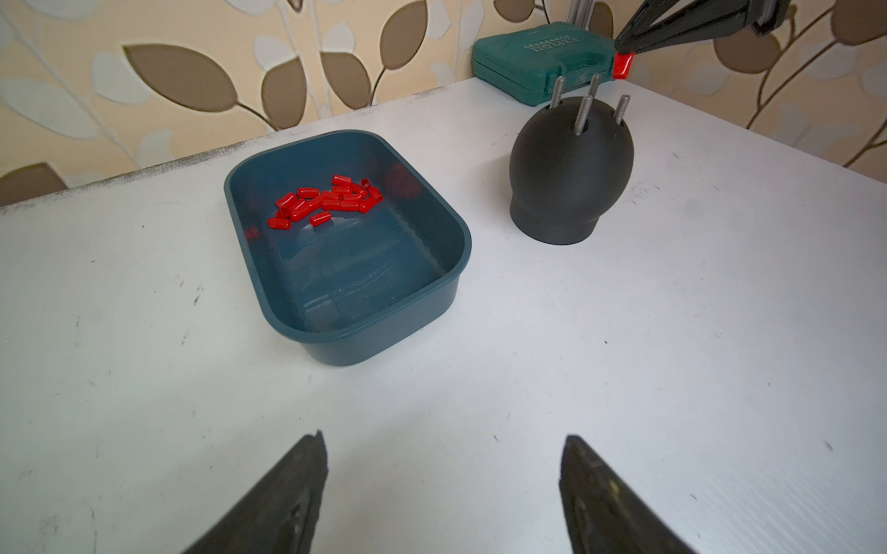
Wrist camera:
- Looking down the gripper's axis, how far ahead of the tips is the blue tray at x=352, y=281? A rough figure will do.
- approximately 8 inches
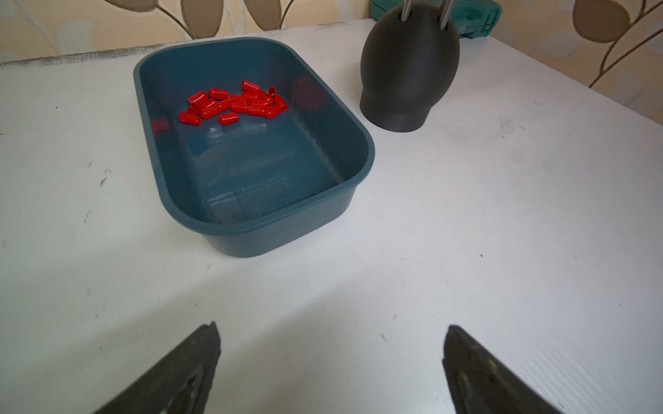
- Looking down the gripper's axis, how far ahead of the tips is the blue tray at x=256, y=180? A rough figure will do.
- approximately 7 inches
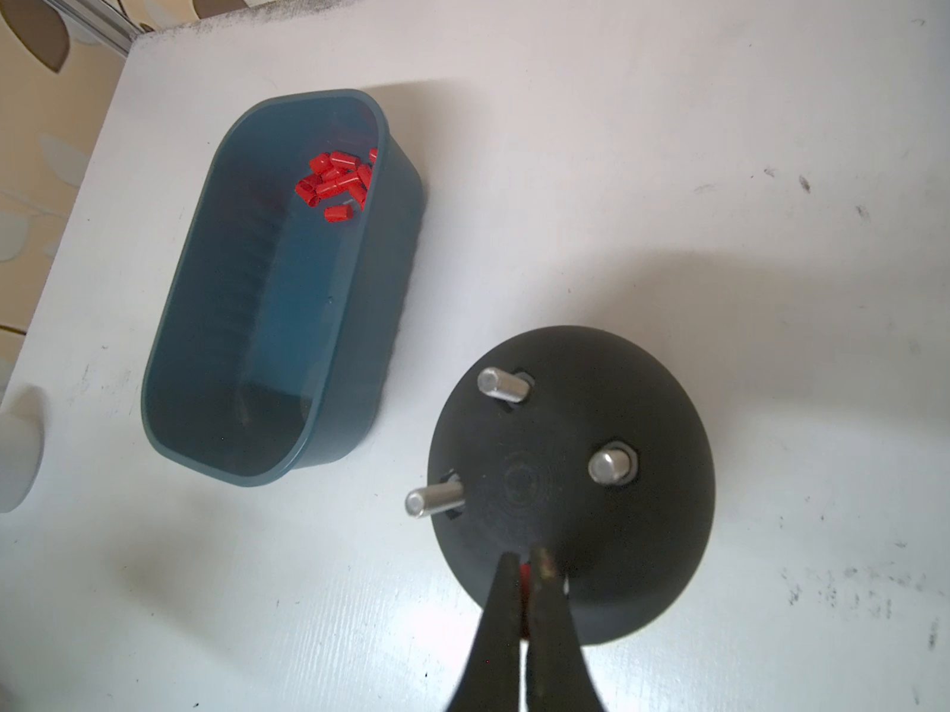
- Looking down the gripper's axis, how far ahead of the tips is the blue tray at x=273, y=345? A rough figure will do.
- approximately 9 inches
